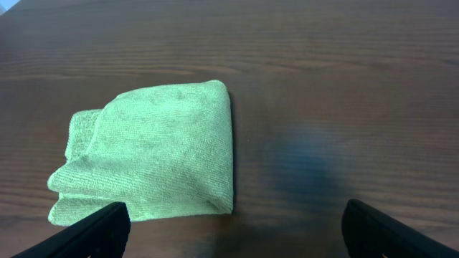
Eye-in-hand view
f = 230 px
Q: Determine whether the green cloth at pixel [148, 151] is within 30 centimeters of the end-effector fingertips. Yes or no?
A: yes
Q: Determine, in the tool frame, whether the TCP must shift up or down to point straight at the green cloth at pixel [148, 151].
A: down
